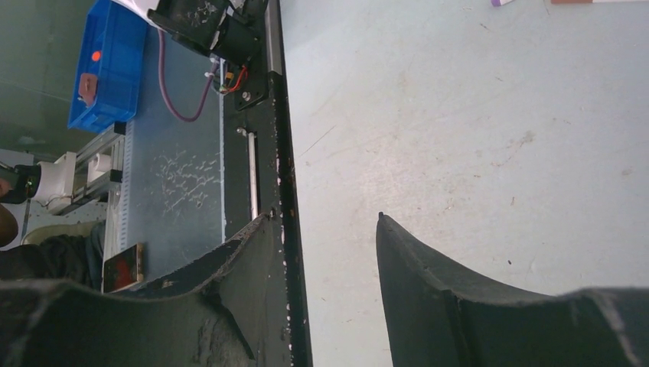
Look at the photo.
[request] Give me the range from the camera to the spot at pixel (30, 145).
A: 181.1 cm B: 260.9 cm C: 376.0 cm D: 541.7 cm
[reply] A
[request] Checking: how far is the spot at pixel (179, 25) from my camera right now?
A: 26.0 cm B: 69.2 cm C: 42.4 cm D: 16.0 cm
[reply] C
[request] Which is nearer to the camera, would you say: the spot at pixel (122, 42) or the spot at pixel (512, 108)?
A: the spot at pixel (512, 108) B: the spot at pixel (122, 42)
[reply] A
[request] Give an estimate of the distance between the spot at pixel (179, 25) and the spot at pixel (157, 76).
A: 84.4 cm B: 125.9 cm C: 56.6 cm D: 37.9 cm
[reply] D
